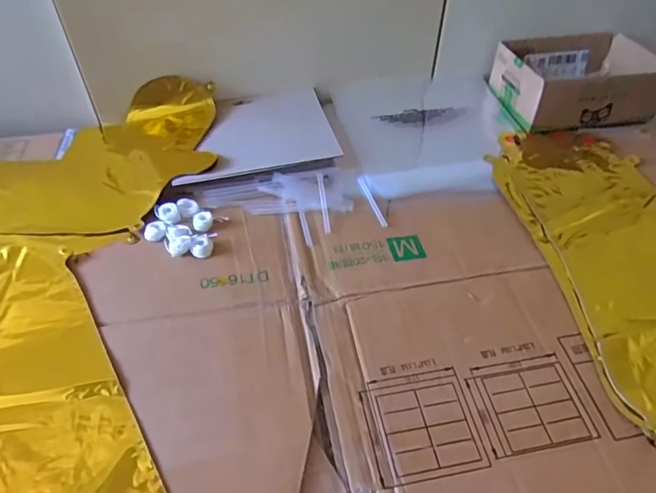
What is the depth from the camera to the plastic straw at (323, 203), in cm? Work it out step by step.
Edge pixels: (319, 172), (327, 233)
True size across the view ≈ 6.5 cm
Size in pixels = sqrt((327 - 319)^2 + (233 - 172)^2) = 62 px
Focal length ≈ 500 px
Distance = focal length * true size / size in pixels = 500 * 6.5 / 62 = 52.4 cm
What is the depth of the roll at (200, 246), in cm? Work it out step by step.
Edge pixels: (202, 234), (202, 259)
True size across the view ≈ 2.4 cm
Size in pixels = 259 - 234 = 25 px
Distance = focal length * true size / size in pixels = 500 * 2.4 / 25 = 48.0 cm
